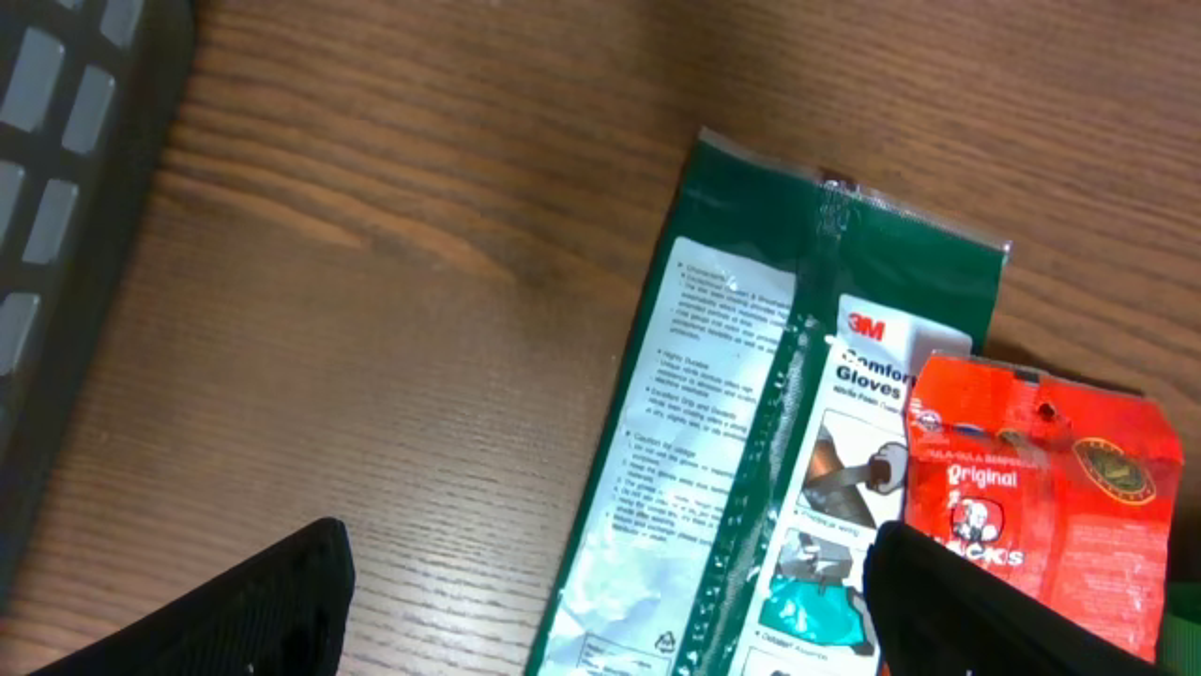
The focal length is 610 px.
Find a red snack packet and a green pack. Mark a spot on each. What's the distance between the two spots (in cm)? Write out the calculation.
Red snack packet: at (1044, 453), depth ≈ 22.7 cm
Green pack: at (807, 280), depth ≈ 24.4 cm
Gap in the image plane ≈ 10.7 cm
Depth gap = 24.4 - 22.7 = 1.7 cm
Straight-line distance = sqrt(gap in the image plane^2 + depth gap^2) = sqrt(10.7^2 + 1.7^2) = 10.8 cm
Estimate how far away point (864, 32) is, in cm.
25.9
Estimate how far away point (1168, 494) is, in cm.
22.4
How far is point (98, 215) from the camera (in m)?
0.211
